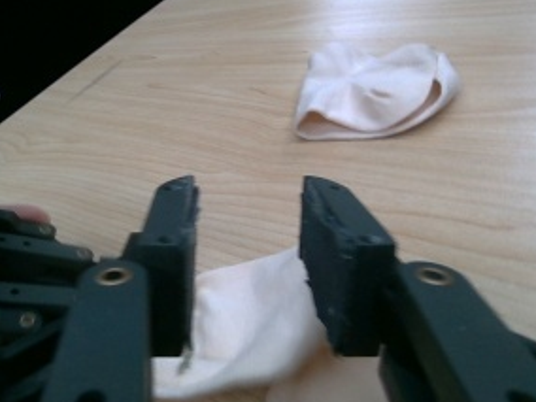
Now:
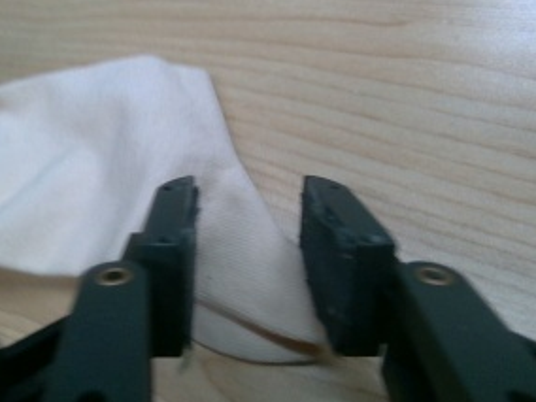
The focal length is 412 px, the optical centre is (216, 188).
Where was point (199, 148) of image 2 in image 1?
hidden
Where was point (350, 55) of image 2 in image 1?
[466, 252]
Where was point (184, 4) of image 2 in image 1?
hidden
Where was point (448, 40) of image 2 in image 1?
out of view
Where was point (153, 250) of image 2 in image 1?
on the gripper
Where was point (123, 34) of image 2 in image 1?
[263, 211]
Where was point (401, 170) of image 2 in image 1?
hidden
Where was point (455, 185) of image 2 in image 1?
out of view
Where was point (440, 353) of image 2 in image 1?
on the gripper
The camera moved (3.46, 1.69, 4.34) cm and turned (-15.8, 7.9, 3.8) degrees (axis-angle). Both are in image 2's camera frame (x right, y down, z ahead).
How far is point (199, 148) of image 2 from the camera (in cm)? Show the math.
Same point in image 1: hidden, so can't triangulate
Depth ≈ 11.8 cm
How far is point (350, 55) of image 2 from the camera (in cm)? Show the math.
Same point in image 1: (466, 252)
Lens distortion: small
Without the rotation = (466, 252) rotated by (15.8, -7.9, -3.8) degrees = (394, 123)
Shift in y = 123 - 55 = 68 px
Pixels from centre = 123 - 188 = -65 px
Depth = (focal length × move down - pixels from centre × move ahead) / shift = (412 × 1.69 - (-65) × 4.34) / 68 = (696.28 - (-282.1)) / 68 = 978.38 / 68 = 14.4 cm
